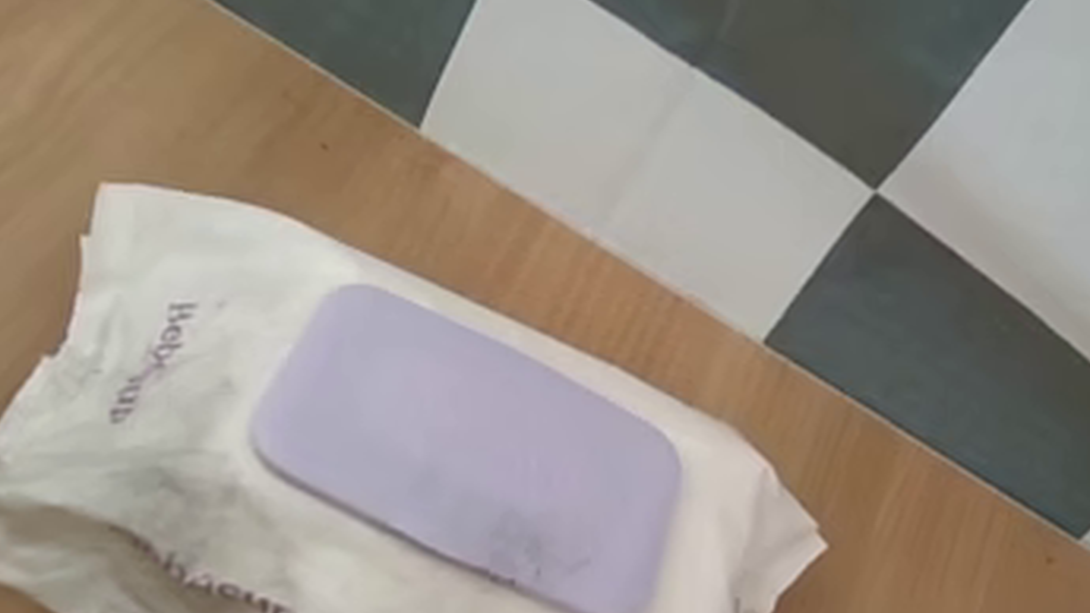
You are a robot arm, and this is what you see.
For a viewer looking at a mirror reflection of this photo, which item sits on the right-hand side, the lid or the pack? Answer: The pack
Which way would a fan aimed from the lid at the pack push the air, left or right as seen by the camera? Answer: Left
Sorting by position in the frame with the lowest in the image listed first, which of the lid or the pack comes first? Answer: The pack
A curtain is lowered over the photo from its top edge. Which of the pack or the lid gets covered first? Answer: The lid
